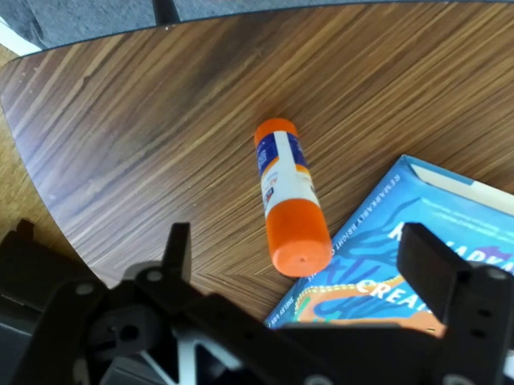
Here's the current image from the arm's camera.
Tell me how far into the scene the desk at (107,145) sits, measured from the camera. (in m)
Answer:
I'd estimate 0.26 m.
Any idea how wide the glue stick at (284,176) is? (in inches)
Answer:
Close to 1 in.
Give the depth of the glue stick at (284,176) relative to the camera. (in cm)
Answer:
I'd estimate 20 cm.
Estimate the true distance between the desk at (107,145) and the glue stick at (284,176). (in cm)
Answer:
I get 12 cm.
